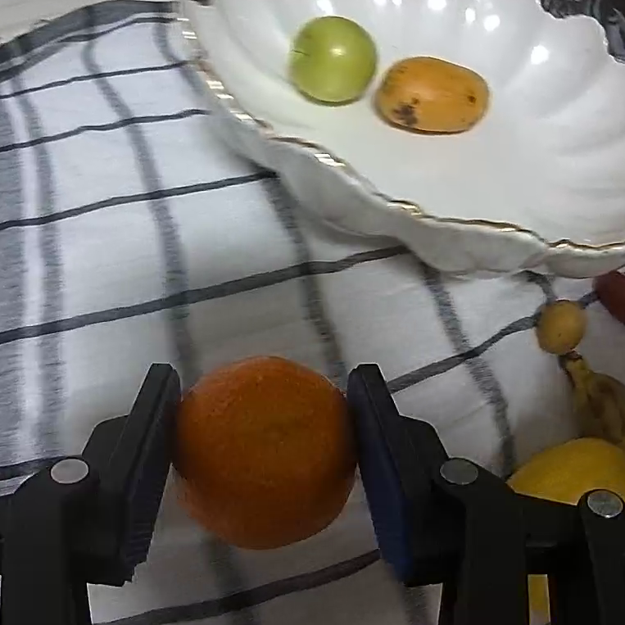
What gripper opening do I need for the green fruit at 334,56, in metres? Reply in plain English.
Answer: Width-wise, the green fruit at 334,56 comes in at 0.047 m.
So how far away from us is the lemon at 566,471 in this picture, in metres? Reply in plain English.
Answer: The distance between the lens and the lemon at 566,471 is 0.115 m.
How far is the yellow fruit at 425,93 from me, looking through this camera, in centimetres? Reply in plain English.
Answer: The distance between the lens and the yellow fruit at 425,93 is 24.2 cm.
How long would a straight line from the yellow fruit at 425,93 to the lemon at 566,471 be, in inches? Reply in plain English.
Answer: A straight line from the yellow fruit at 425,93 to the lemon at 566,471 would be 7.6 in long.
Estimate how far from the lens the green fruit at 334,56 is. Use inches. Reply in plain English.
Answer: The depth of the green fruit at 334,56 is 9.8 in.
